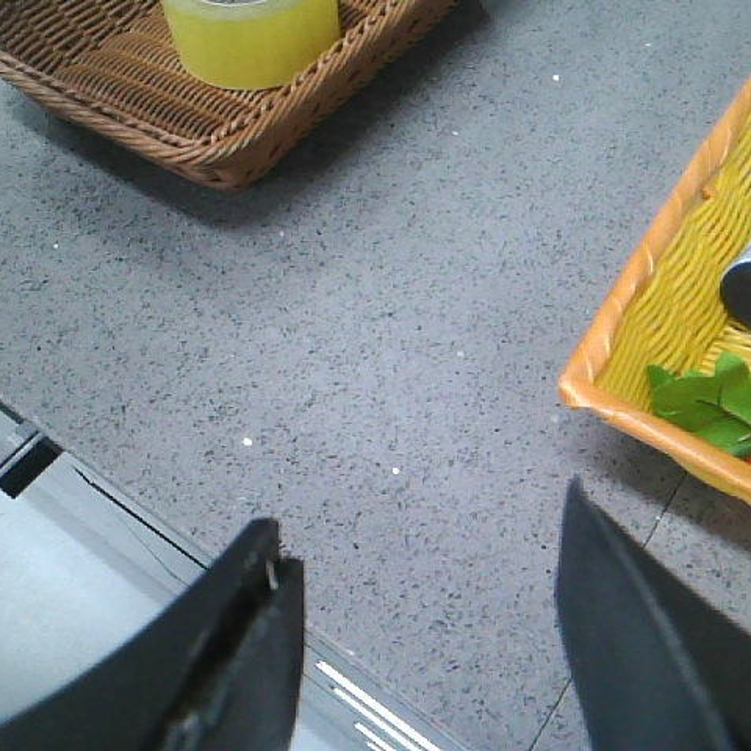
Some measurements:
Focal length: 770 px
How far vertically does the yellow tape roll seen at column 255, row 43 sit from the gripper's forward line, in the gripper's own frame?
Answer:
Up 8.4 centimetres
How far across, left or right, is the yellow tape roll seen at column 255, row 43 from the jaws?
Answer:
Left 9.9 centimetres
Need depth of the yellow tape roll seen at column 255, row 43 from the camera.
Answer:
46.9 centimetres
